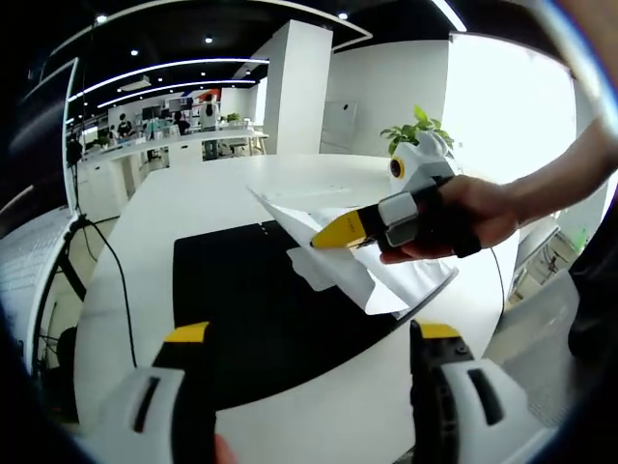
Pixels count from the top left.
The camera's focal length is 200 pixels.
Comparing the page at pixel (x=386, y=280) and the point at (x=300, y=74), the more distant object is the point at (x=300, y=74).
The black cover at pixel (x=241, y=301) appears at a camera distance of 0.250m.
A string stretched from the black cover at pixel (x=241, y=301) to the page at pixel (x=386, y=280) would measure 0.216m.
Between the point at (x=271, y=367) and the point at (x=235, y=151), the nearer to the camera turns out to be the point at (x=271, y=367).
